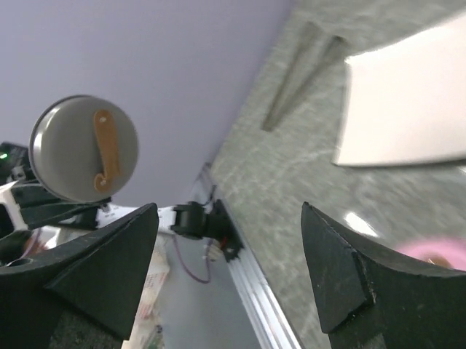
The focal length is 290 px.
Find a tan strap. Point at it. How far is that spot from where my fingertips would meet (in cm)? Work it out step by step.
Where the fingertips would meet: at (228, 208), depth ≈ 14.9 cm
Tan strap: at (104, 123), depth ≈ 29.0 cm
Ahead = object depth − fingertip depth = 29.0 − 14.9 = 14.1 cm
Right of the fingertips ≈ -13.1 cm
Down from the fingertips ≈ -6.9 cm
Straight-line distance = √(ahead² + right² + down²) = √(14.1² + (-13.1)² + (-6.9)²) = 20.4 cm
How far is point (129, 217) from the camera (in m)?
0.118
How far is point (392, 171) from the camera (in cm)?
43.3
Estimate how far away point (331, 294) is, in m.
0.098
